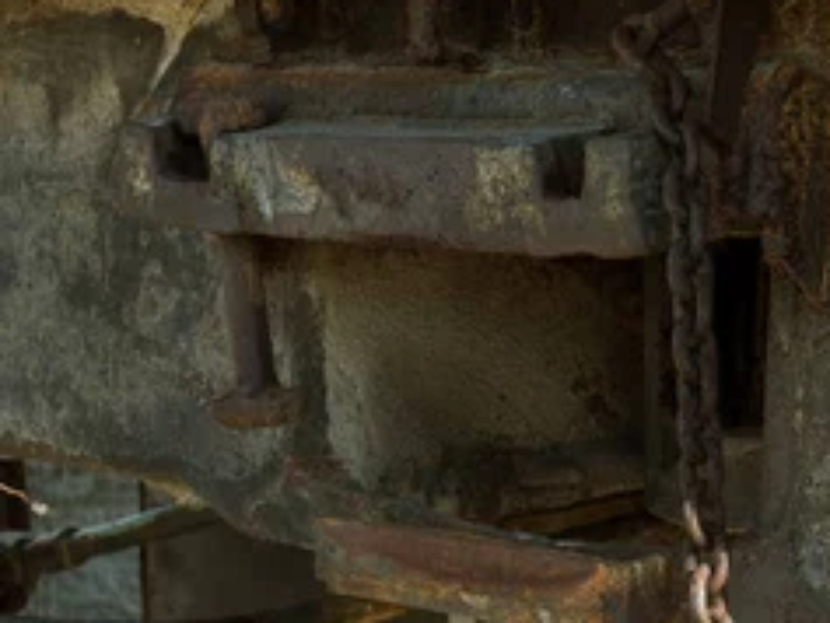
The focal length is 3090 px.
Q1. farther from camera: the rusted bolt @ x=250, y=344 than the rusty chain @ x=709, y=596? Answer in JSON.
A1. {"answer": true}

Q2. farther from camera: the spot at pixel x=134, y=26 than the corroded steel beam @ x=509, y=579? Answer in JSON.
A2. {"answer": true}

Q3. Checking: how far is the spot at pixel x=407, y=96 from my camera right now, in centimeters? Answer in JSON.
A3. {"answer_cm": 222.4}

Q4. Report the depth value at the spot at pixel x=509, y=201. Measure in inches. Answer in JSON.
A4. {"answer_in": 81.1}

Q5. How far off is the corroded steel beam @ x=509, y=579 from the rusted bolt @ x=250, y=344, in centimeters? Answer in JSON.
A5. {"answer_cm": 33.8}

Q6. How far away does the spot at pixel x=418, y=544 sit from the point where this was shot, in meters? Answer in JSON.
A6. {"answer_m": 2.182}

